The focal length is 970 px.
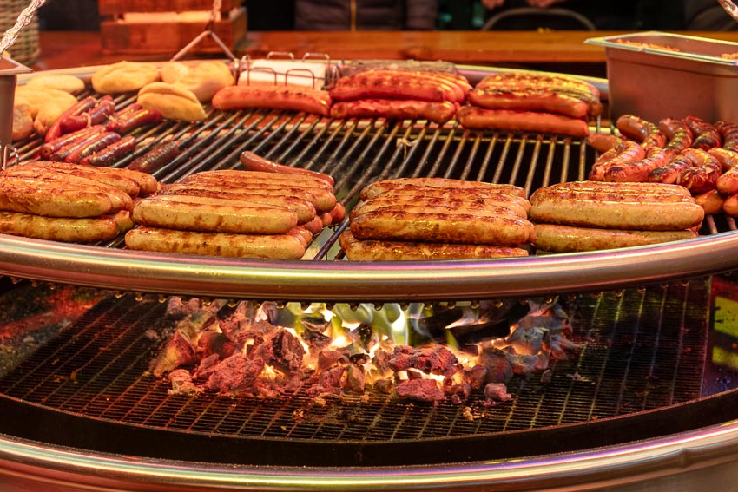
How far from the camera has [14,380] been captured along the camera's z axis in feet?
11.8

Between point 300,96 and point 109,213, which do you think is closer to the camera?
point 109,213

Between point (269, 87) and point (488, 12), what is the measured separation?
203 inches

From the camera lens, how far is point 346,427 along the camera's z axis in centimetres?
322

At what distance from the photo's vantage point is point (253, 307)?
403cm

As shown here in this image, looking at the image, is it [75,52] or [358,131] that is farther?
[75,52]

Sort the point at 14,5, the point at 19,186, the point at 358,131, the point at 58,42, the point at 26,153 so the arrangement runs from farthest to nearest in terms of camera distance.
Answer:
the point at 58,42, the point at 14,5, the point at 358,131, the point at 26,153, the point at 19,186

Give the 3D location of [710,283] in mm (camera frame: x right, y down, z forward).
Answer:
(1531, 165, 4473)

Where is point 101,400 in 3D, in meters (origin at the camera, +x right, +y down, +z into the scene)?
(-0.93, 0.54, 3.36)

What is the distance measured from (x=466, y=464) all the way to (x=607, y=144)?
6.38ft

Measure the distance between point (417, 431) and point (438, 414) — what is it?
0.17 m

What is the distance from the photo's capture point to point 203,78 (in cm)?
474

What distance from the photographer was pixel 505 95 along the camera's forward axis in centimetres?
438

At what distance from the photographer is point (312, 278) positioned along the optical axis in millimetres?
2401

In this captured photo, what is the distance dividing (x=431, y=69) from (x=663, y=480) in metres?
2.77

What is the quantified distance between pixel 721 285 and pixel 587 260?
258cm

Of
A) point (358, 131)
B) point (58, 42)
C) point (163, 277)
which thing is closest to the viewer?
point (163, 277)

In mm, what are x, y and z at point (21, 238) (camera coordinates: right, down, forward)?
(-938, -20, 2580)

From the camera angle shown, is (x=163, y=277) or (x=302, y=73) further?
(x=302, y=73)

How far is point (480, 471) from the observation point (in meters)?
2.58

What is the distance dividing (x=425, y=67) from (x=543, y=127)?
995 millimetres

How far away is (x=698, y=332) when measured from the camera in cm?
414

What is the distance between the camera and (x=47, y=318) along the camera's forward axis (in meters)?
4.26
